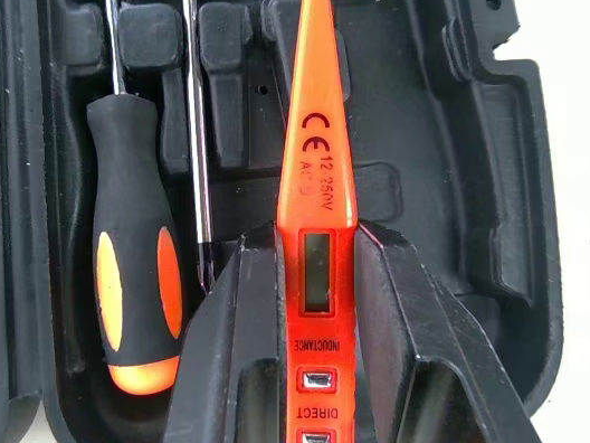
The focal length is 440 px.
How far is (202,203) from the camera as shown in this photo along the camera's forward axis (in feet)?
0.405

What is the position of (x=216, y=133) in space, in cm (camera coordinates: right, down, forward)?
(-2.3, -2.6, 12.7)

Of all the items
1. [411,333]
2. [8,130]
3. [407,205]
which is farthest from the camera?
[407,205]

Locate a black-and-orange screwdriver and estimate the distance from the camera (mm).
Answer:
(136, 266), 116 mm

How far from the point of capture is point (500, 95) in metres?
0.129

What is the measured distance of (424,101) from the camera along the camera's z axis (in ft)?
0.477

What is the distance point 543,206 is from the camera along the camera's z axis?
4.86 inches

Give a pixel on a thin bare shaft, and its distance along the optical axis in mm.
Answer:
[193,132], 125 mm

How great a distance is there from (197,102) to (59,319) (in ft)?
0.229

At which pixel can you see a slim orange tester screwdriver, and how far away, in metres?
[313,166], 0.091 metres

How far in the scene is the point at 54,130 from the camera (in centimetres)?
11.9

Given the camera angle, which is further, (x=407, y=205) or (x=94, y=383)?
(x=407, y=205)

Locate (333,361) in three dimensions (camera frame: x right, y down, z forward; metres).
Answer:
(0.008, 0.030, 0.096)

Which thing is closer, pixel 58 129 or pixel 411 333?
pixel 411 333

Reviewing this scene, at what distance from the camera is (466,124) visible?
0.445 feet

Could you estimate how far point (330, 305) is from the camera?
93 mm

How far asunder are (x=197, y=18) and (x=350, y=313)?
3.73 inches

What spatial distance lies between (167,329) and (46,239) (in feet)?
0.128

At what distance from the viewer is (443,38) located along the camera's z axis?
0.134m

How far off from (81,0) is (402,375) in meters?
0.136
